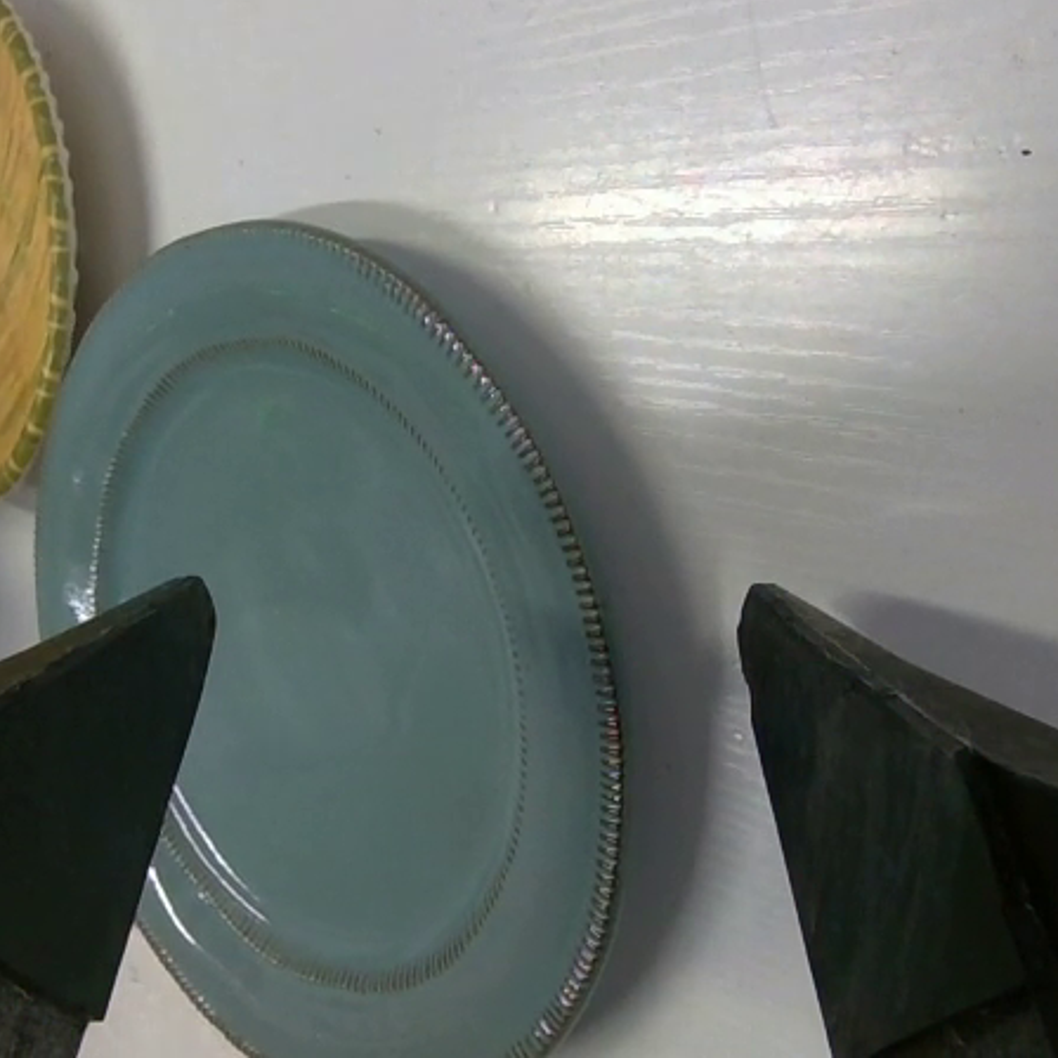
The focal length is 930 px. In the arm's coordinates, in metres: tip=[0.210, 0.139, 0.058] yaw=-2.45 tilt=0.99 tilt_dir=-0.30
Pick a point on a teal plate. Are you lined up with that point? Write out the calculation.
Teal plate: at (383, 870)
Where the gripper would land if it went straight down: (577, 575)
Error right in the image ≈ -0.063 m
Error up in the image ≈ -0.083 m
Image right, in the arm's axes = (cos(yaw), sin(yaw)) = (cos(-2.45), sin(-2.45)) = (-0.770, -0.638)
Image up, in the arm's axes = (-sin(yaw), cos(yaw)) = (0.638, -0.770)
Move = error right × image right + error up × image up = -0.063 × (-0.770, -0.638) + (-0.083) × (0.638, -0.770) = (-0.004, 0.104) m
Goal = tip + move = (0.210, 0.139) + (-0.004, 0.104) = (0.206, 0.243) m
Length of the move = √((-0.004)² + 0.104²) = 0.104 m
Lined up (within 0.02 m)? 0.104 ≥ 0.02, so no
